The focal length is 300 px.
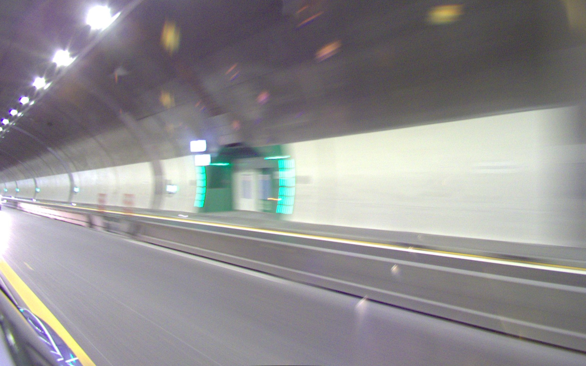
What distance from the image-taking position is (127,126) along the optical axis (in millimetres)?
18630

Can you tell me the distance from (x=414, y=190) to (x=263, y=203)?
24.9 feet

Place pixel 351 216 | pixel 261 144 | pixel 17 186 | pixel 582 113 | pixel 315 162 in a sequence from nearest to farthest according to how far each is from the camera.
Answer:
pixel 582 113
pixel 351 216
pixel 315 162
pixel 261 144
pixel 17 186

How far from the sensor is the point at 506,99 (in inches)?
281

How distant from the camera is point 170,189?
727 inches

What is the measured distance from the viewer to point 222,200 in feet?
52.0

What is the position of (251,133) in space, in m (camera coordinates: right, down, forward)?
(-1.55, -1.99, 12.84)

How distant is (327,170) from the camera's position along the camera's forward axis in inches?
427

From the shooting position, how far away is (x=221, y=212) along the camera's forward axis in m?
15.8

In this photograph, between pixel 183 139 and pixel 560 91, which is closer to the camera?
pixel 560 91

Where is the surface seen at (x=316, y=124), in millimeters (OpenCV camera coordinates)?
(983, -1971, 10687)

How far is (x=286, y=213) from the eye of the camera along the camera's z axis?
11894 mm

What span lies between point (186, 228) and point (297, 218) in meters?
4.13

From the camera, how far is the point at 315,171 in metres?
11.2

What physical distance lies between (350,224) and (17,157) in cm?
5112

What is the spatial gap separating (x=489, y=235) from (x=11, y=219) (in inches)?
858

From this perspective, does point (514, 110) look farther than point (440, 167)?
No

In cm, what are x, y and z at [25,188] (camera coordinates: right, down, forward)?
(-4549, 107, 5266)

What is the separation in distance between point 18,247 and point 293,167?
8520 mm

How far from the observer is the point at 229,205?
15.8m

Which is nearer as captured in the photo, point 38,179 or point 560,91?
point 560,91

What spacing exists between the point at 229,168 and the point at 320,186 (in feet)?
21.1

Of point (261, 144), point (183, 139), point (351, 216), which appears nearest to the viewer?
point (351, 216)
